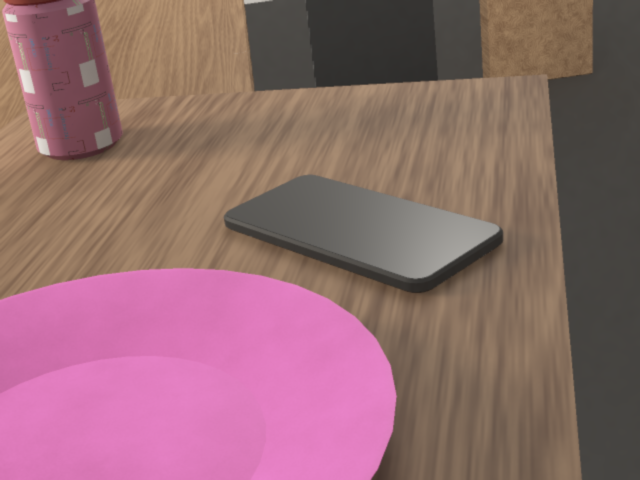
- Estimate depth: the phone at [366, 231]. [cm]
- 56 cm
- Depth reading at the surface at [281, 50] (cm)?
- 413 cm
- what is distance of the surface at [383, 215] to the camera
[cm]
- 58 cm
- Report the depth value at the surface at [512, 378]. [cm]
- 43 cm
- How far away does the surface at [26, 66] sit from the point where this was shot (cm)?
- 72 cm
